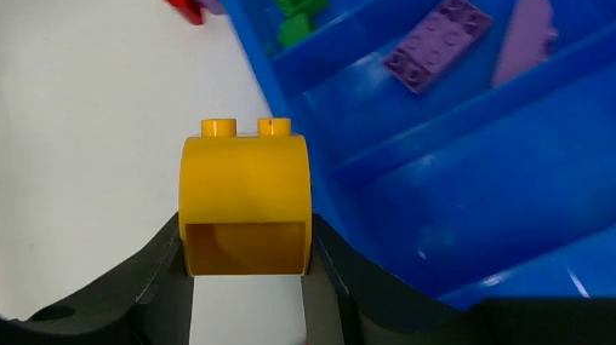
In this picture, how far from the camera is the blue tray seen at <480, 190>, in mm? 283 millimeters.
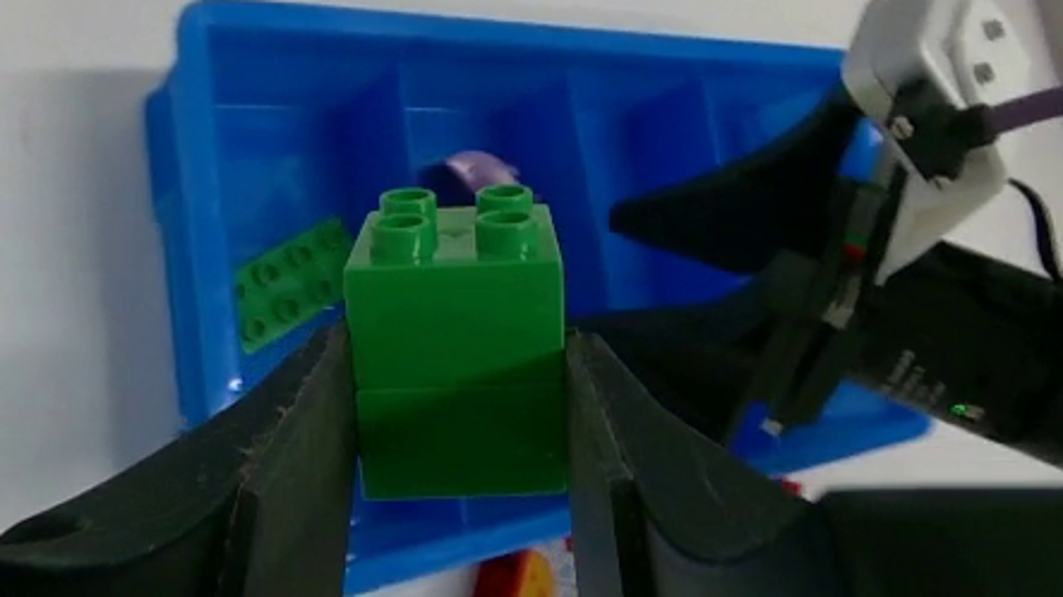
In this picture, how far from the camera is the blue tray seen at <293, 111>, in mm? 401 millimeters.
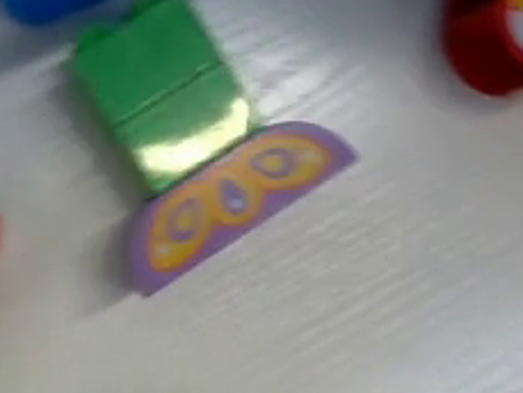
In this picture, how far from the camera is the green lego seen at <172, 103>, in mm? 213 millimeters.
